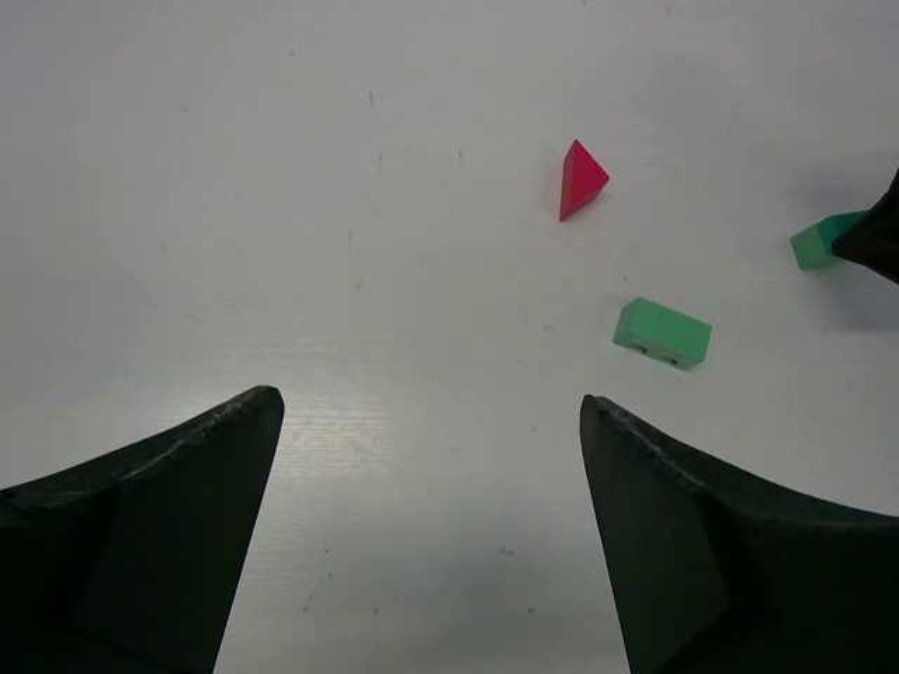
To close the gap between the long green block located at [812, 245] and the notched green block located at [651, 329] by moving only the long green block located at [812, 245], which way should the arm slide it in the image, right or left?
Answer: left
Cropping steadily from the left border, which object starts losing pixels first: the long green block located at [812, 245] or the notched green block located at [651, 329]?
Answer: the notched green block
